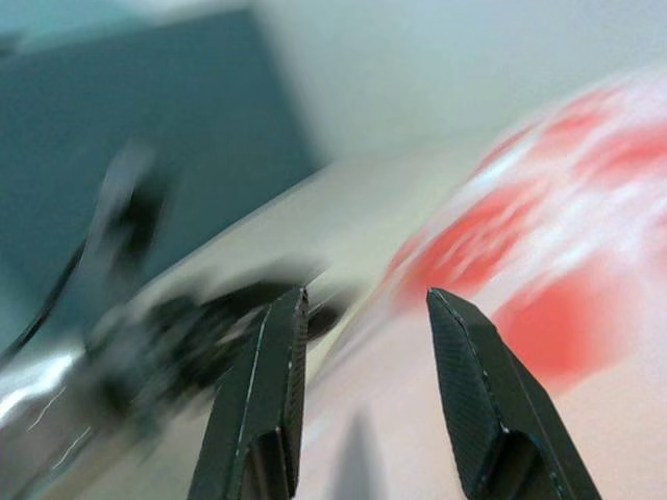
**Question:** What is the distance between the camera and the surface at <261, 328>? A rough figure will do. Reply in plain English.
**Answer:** It's 88 mm away.

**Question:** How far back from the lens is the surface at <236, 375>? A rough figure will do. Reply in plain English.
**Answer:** 77 mm.

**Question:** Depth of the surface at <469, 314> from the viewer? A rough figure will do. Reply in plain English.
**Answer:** That's 93 mm.

